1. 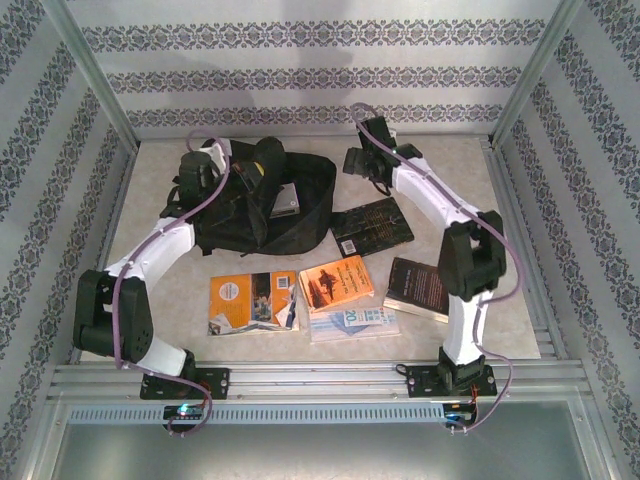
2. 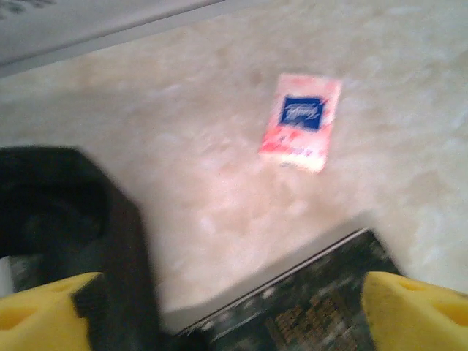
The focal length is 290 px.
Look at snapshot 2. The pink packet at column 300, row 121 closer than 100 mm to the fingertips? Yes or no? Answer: No
